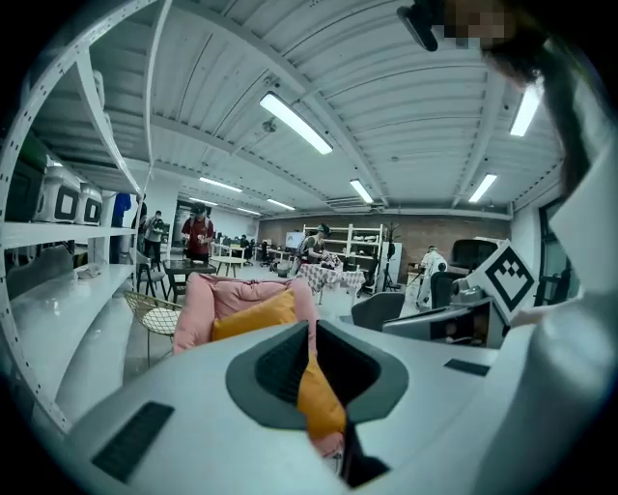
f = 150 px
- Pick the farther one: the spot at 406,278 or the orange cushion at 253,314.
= spot at 406,278
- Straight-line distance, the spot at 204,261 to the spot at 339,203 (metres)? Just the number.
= 4.03
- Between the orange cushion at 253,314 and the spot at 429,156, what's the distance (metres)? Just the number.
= 3.22
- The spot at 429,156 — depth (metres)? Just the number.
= 1.83
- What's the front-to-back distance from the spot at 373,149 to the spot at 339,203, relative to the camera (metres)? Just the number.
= 2.43
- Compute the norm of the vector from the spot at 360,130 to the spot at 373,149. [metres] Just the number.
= 0.51
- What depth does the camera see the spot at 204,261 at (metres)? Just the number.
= 1.92
